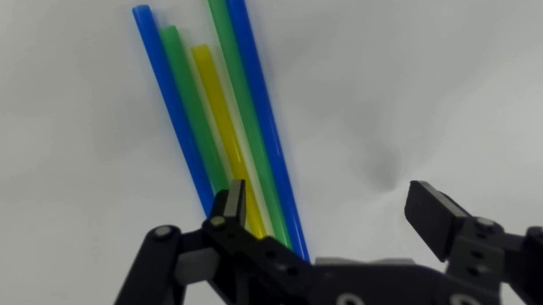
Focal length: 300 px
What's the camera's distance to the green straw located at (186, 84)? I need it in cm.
14.7 cm from the camera.
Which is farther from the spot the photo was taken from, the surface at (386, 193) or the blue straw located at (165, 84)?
The surface at (386, 193) is farther.
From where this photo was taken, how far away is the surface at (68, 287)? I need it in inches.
Looks like 7.1 in.
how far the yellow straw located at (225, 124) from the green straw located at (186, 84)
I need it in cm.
2.7 cm or so.
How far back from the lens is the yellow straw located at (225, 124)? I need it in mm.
The depth is 155 mm.
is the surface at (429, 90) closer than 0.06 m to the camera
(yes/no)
no
